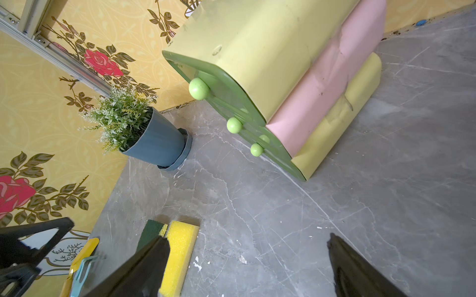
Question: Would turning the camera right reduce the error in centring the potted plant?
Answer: No.

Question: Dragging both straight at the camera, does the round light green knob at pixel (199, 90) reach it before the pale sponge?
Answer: Yes.

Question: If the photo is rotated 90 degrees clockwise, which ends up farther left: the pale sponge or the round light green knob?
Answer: The pale sponge.

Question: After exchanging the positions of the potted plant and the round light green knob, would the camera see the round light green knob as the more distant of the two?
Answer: Yes.

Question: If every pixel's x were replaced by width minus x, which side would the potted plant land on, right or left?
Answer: Right.

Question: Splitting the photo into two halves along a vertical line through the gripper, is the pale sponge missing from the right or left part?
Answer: Right.

